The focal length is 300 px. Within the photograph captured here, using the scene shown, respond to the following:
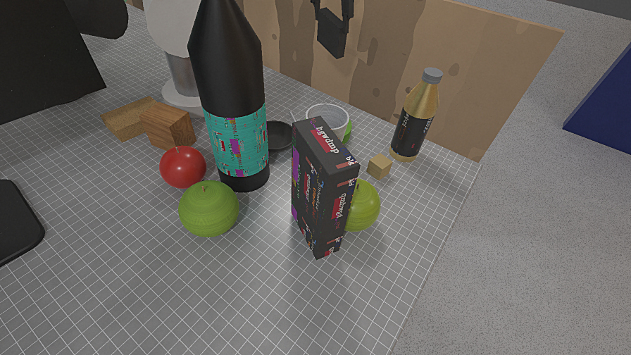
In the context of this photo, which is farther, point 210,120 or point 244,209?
point 244,209

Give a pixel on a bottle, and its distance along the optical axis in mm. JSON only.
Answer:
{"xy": [416, 117], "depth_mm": 511}

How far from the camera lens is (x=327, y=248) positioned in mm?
423

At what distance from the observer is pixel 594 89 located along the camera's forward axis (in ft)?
5.25

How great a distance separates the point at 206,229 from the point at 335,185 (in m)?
0.20

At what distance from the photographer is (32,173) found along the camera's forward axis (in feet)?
1.66

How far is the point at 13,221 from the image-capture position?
0.43 m

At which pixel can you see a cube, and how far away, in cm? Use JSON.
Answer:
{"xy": [379, 166], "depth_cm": 53.1}

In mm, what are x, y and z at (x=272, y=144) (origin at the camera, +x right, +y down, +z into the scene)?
(-84, -64, 590)

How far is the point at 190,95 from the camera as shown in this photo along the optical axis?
2.048ft

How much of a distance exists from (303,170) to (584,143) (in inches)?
80.98

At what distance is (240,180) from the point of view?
1.596 ft

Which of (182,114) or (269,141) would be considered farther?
(269,141)

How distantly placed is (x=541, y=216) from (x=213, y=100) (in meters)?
1.50

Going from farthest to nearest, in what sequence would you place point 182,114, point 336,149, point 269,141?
point 269,141
point 182,114
point 336,149

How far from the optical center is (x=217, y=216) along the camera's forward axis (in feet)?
1.32

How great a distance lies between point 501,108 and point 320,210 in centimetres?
71.1

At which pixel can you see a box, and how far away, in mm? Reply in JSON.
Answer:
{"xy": [331, 33], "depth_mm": 678}

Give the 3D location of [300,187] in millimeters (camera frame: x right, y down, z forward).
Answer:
(-20, 14, 401)

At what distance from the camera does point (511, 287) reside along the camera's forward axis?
1.09m
